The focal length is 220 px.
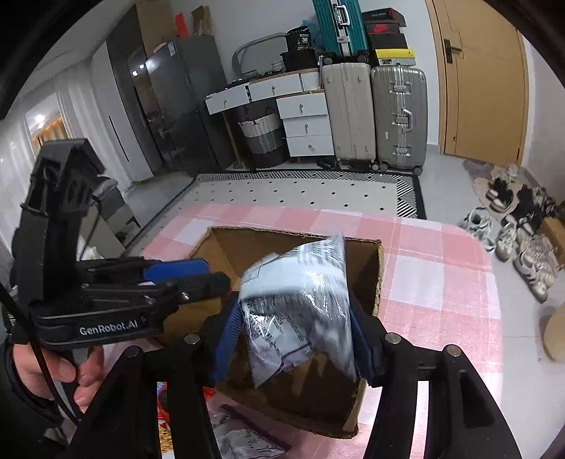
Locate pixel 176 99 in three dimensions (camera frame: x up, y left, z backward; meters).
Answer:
(1.344, 1.078, -1.450)

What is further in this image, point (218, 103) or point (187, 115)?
point (187, 115)

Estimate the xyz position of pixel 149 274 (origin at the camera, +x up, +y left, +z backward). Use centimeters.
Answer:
(-2.4, 11.8, -14.9)

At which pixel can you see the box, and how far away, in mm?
(367,275), 202 mm

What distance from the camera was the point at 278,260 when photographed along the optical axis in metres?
0.111

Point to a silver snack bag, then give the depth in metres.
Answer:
(300,307), 0.093 metres

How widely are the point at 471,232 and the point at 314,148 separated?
47.00 inches

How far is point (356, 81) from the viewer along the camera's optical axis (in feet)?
3.271

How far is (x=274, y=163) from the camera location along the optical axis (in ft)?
5.623

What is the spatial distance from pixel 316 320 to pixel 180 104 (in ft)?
7.154

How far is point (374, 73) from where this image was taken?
0.925m

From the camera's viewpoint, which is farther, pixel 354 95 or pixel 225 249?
pixel 354 95

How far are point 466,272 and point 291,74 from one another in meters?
1.484

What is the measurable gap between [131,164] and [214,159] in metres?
1.794

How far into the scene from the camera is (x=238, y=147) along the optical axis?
182.6 cm

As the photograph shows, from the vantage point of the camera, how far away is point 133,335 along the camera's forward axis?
7.8 centimetres

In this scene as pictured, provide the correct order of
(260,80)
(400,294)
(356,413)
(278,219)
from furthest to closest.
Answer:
(260,80), (278,219), (400,294), (356,413)

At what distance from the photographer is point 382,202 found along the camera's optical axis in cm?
110.7

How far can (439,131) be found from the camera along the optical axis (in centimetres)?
133.1
